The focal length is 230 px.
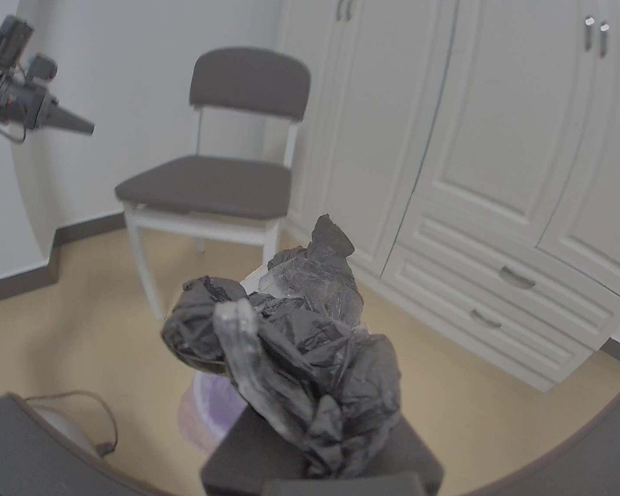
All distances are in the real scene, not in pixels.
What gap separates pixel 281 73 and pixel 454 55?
515mm

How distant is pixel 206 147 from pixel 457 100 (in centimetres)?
114.6

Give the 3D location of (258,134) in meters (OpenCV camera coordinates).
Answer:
(-0.314, -0.672, 1.239)

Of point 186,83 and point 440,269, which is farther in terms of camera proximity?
point 186,83

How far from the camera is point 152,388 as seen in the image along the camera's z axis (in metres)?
0.47

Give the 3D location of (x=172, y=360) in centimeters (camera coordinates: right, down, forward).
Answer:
(-37.8, 31.9, 54.6)

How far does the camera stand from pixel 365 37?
54.8cm

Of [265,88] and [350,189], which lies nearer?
[265,88]

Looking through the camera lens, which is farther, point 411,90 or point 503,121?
point 411,90

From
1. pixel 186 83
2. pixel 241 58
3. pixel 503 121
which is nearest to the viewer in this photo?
pixel 503 121

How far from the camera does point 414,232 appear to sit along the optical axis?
0.70 m

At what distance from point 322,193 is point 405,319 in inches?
23.54

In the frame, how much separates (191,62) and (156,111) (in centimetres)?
28.3

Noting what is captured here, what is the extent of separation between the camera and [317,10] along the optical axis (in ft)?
1.97

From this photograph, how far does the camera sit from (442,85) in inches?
18.71

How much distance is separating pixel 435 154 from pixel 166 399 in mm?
977

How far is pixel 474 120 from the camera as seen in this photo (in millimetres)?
459

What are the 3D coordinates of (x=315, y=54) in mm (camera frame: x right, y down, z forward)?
(16, -756, 697)

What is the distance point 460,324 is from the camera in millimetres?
691

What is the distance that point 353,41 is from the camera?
57.9cm

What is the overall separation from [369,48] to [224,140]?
884mm

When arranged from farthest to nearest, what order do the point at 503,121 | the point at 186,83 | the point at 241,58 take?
the point at 186,83, the point at 241,58, the point at 503,121

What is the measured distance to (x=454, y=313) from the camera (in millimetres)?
694
